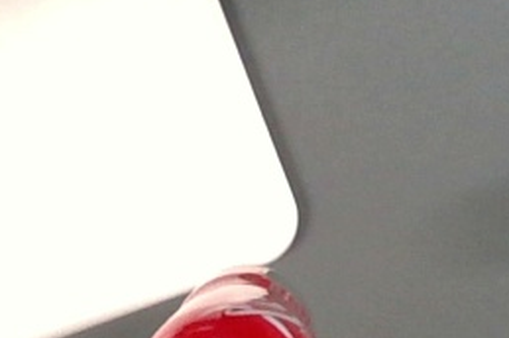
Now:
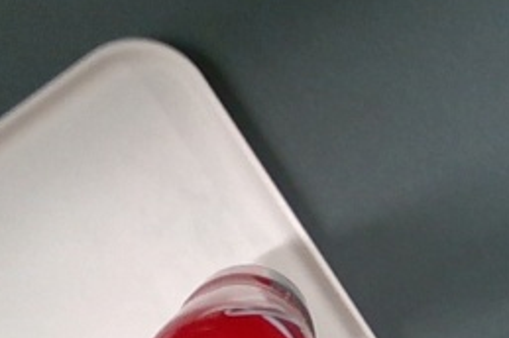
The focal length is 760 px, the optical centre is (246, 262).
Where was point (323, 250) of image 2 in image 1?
[242, 50]
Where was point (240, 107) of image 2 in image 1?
out of view
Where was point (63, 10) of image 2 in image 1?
out of view
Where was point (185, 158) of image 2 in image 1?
out of view
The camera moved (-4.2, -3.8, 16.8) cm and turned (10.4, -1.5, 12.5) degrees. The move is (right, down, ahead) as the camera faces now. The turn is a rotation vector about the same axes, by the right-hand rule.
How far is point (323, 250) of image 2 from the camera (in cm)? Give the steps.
In image 1: (242, 50)
Lens distortion: small
Without the rotation = (242, 50) rotated by (-10.4, 1.5, -12.5) degrees = (232, 196)
Parallax in x = 232 − 323 = -91 px
Pixels from centre = 232 − 246 = -14 px
Depth = (focal length × move right − pixels from centre × move ahead) ÷ parallax = (760 × (-4.2) − (-14) × 16.8) ÷ (-91) = (-3192 − (-235.2)) ÷ (-91) = -2956.8 ÷ (-91) = 32.5 cm
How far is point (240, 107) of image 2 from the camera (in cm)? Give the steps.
In image 1: out of view, so can't triangulate
Depth by eye ≈ 31.6 cm
